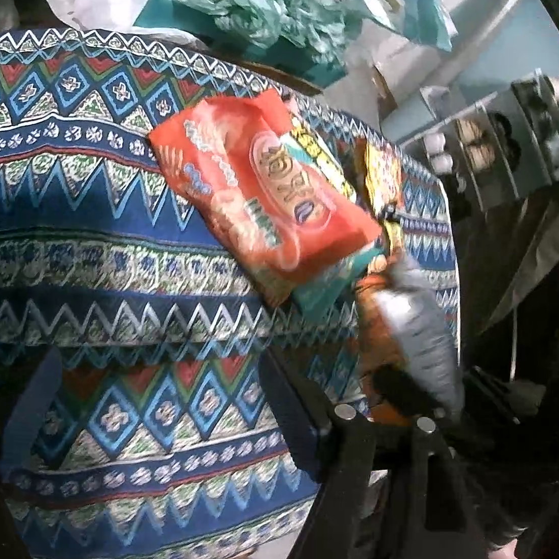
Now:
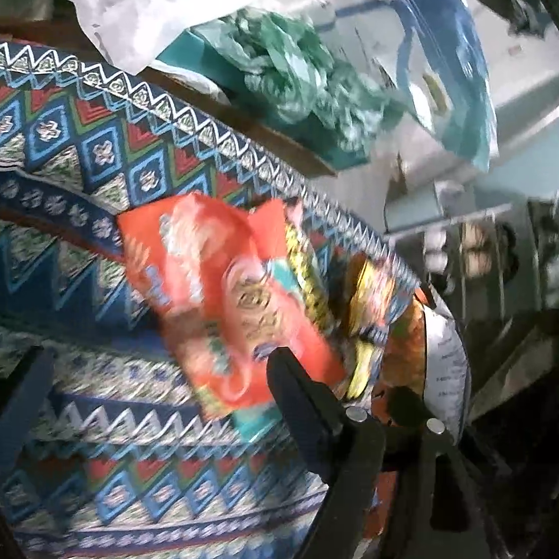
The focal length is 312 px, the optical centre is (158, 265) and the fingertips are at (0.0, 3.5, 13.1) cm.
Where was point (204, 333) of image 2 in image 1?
[248, 212]
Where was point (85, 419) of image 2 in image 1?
[164, 320]
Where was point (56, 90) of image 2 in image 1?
[67, 54]
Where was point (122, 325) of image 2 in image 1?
[175, 225]
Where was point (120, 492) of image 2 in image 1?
[212, 397]
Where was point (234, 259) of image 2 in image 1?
[254, 138]
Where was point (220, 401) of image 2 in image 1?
[280, 277]
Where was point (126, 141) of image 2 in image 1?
[136, 80]
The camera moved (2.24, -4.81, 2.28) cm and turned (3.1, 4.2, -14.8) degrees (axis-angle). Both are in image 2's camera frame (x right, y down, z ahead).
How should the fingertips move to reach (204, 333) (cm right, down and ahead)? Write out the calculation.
In image 1: (248, 212)
Lens distortion: small
Without the rotation = (248, 212) rotated by (-3.1, -4.2, 14.8) degrees = (232, 251)
Parallax in y = 251 - 333 = -82 px
Pixels from centre = 251 - 265 = -14 px
Depth = (focal length · move down - pixels from centre · move ahead) / parallax = (312 · (-4.81) - (-14) · 2.28) / (-82) = (-1500.72 - (-31.92)) / (-82) = -1468.8 / (-82) = 17.9 cm
Right of the camera = (x - centre x) · depth / focal length = (204 - 158) · 17.9 / 312 = 2.6 cm
Down from the camera = (y - centre y) · depth / focal length = (333 - 265) · 17.9 / 312 = 3.9 cm
Offset = (right, down, depth) - fingertips = (2.6, 3.9, 17.9) - (0.0, 3.5, 13.1) = (2.6, 0.4, 4.8) cm
If I closed now, would that point be between the fingertips? no
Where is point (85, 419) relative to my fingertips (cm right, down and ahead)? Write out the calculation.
In image 1: (164, 320)
Lens distortion: too large to triangulate
Estimated depth ≈ 15.9 cm
Right of the camera ≈ -4.2 cm
Down from the camera ≈ 8.9 cm
Offset = (right, down, depth) - fingertips = (-4.2, 8.9, 15.9) - (0.0, 3.5, 13.1) = (-4.2, 5.4, 2.8) cm
If I closed now, would that point be between the fingertips? no
